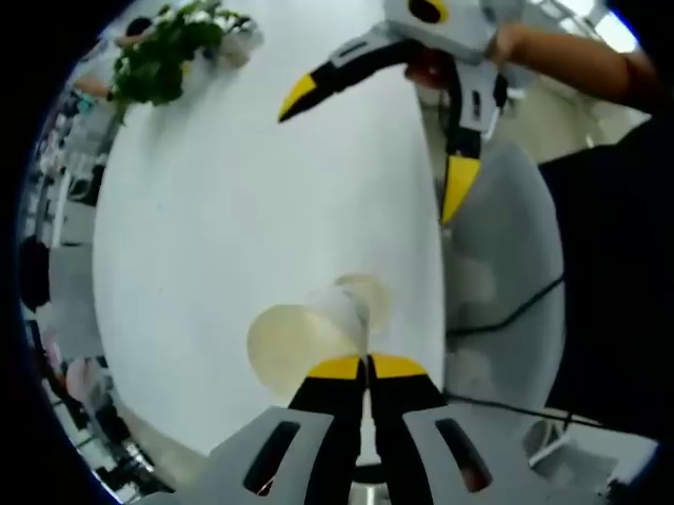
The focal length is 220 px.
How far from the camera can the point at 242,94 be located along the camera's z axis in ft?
1.183

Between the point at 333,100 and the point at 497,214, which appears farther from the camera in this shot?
the point at 333,100

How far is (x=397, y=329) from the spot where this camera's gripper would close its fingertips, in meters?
0.226

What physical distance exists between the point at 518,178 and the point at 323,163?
0.295 meters

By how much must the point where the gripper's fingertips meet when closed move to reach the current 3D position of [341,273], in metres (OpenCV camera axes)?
(-0.025, -0.029, 0.215)

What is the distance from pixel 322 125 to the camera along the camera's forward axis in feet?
1.143

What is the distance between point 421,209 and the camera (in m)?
0.338

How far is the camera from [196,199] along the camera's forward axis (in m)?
0.355

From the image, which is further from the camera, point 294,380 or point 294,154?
point 294,154

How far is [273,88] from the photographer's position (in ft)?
1.171

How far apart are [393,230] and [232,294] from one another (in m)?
0.294

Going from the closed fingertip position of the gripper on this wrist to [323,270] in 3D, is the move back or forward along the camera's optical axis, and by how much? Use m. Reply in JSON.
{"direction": "forward", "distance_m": 0.216}

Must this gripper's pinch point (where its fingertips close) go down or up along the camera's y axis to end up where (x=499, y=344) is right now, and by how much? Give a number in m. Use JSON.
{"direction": "down", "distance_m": 0.076}

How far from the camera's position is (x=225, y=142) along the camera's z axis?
0.356 meters

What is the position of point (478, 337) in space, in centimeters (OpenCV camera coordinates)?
(19.0, 12.6, 30.9)

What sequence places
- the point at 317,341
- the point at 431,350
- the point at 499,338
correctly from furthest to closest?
the point at 431,350, the point at 499,338, the point at 317,341

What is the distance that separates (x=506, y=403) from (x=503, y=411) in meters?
0.016

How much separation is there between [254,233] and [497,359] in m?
0.439

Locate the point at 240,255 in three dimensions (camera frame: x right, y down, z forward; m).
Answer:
(-0.205, -0.007, 0.347)

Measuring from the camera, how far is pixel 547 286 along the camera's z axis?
20.3 cm

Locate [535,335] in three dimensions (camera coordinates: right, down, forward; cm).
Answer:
(22.8, 9.9, 21.3)

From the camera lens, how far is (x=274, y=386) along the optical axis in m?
0.107

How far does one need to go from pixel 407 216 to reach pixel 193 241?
0.403 meters

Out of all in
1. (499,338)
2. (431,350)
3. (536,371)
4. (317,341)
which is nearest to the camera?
(317,341)

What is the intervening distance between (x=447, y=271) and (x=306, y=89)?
0.333 m

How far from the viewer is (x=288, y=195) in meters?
0.346
